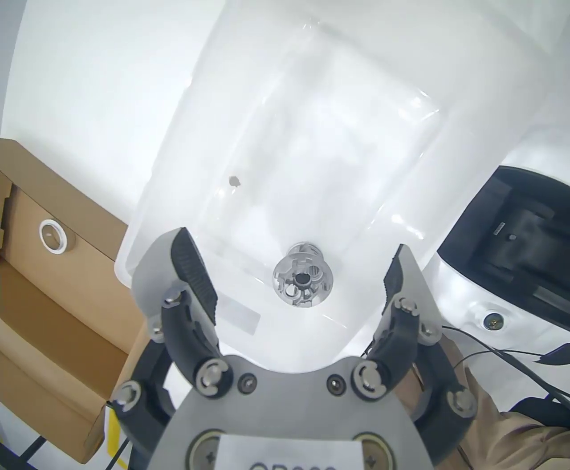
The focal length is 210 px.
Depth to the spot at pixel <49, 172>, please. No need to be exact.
Approximately 0.24 metres.
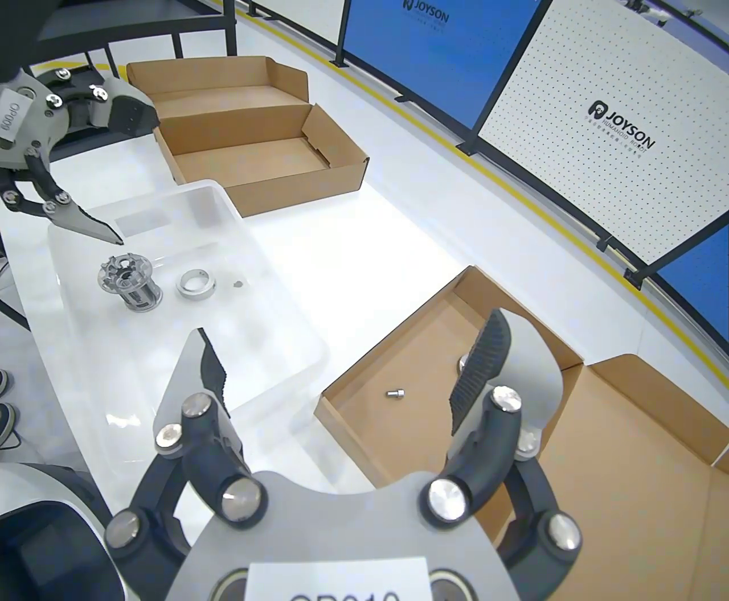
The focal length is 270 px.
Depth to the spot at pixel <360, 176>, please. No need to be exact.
Approximately 0.53 metres.
